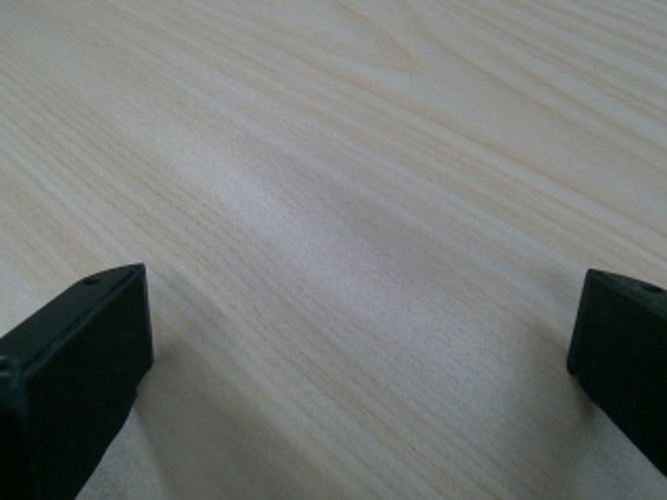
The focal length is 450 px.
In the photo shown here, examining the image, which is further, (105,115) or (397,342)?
(105,115)

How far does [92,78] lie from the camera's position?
0.136 meters

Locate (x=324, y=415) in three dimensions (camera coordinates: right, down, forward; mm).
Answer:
(-2, 34, 94)

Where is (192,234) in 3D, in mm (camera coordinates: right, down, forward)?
(-35, -4, 112)

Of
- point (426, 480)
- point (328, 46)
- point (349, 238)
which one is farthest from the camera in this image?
point (328, 46)

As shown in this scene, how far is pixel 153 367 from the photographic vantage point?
9.7cm

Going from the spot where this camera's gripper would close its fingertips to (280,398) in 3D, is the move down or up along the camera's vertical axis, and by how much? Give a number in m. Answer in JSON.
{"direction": "down", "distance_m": 0.025}

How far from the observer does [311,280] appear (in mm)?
108

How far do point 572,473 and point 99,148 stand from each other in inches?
5.44

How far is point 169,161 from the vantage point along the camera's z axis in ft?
0.402

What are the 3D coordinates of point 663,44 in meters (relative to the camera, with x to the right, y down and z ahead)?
(0.107, -0.067, 0.151)

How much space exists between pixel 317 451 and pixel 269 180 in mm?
68

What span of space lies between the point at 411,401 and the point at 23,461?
69 mm

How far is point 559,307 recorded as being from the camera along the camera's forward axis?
0.352ft

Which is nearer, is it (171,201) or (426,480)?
(426,480)

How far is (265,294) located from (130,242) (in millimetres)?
37

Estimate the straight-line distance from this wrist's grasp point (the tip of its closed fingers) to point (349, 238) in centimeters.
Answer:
0.9

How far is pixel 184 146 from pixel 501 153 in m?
0.088

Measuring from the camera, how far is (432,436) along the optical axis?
0.305 feet

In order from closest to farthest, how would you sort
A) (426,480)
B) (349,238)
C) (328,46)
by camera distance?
(426,480), (349,238), (328,46)

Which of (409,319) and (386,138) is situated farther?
(386,138)

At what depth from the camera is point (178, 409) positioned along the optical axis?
0.093 meters

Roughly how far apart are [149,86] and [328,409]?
0.354 feet

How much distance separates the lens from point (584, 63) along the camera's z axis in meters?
0.146

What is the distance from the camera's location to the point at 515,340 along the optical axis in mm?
103

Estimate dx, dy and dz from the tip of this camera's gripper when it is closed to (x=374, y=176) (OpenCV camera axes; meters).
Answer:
(0.007, -0.026, 0.010)

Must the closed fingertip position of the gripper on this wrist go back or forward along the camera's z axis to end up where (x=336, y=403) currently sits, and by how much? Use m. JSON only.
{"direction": "back", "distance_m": 0.017}
